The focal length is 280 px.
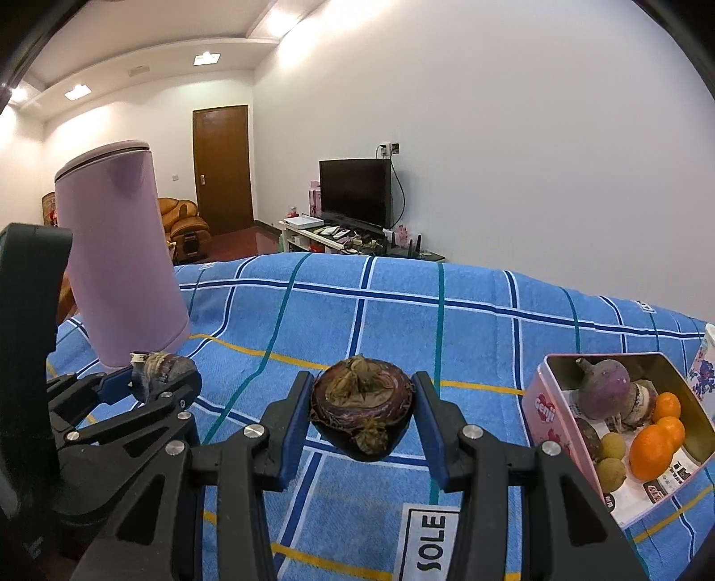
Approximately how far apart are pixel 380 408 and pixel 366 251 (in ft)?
4.78

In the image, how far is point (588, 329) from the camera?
220 mm

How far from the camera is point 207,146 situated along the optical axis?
10.098ft

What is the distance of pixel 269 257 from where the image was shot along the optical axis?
1.053 feet

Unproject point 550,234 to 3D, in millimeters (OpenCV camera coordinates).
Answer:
(840, -327, 975)

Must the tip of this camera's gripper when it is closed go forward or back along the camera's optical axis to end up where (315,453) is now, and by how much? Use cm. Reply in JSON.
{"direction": "forward", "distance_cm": 3.5}

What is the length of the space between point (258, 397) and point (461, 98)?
154.8cm

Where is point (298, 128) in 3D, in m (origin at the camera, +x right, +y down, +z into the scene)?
(-0.641, -1.847, 2.335)

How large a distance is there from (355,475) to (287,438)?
0.10 m

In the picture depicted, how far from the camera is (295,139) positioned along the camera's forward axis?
8.007ft

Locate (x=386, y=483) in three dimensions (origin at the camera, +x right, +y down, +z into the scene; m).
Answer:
(0.016, 0.108, 0.145)

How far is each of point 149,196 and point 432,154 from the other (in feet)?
4.90

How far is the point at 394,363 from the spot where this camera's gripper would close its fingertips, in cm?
11.3

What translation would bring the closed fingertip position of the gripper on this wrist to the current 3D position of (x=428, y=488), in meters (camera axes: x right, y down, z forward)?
(0.041, 0.075, 0.011)

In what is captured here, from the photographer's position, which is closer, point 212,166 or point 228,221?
point 212,166

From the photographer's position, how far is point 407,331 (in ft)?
0.83

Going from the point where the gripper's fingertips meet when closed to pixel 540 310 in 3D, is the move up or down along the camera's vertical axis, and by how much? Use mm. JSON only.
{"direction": "up", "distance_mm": 34}

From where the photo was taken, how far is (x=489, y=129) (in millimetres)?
1011

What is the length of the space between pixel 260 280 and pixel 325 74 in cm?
248.7

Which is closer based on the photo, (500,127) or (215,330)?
(215,330)

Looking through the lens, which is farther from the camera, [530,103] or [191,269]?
[530,103]

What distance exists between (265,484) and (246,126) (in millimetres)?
4649

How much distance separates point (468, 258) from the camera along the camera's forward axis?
4.560 feet

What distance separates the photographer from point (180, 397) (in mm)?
122

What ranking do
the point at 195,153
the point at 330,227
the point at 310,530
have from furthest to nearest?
the point at 195,153 → the point at 330,227 → the point at 310,530

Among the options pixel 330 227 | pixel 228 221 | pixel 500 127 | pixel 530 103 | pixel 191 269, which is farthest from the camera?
pixel 228 221

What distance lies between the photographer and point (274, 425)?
0.08 metres
